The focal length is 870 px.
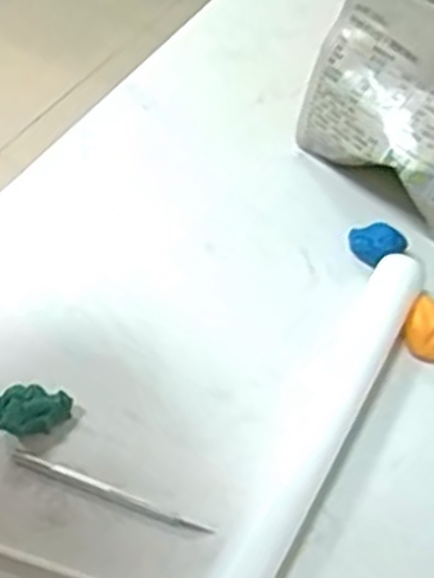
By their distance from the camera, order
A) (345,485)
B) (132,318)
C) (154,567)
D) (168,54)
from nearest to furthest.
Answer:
(154,567) < (345,485) < (132,318) < (168,54)

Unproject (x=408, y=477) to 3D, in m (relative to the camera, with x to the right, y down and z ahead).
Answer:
(0.126, 0.126, 0.595)

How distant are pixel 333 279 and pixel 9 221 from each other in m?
0.26

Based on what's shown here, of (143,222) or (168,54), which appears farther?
(168,54)

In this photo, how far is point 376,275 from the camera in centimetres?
70.0

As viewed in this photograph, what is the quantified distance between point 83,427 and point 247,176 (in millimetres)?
299

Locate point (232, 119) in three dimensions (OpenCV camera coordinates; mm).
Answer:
(12, -155, 826)

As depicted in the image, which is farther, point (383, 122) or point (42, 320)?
point (383, 122)

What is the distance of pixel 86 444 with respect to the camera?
0.58m

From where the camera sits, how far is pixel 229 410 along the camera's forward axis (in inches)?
24.13

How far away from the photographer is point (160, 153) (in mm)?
777

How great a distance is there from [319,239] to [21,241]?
24.2cm

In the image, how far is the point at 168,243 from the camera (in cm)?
70.9

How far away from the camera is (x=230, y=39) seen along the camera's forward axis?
0.89 metres

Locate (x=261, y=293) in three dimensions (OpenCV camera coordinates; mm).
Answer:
(33, 4, 689)

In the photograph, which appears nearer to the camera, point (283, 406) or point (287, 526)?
point (287, 526)

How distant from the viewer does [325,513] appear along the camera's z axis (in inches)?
22.57

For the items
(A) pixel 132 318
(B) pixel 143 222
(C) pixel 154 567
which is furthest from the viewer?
(B) pixel 143 222

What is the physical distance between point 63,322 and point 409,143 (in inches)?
11.82

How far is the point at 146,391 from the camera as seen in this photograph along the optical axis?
0.61m

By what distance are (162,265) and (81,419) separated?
0.522ft

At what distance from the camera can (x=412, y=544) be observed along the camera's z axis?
22.09 inches

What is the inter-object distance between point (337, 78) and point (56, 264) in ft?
0.90
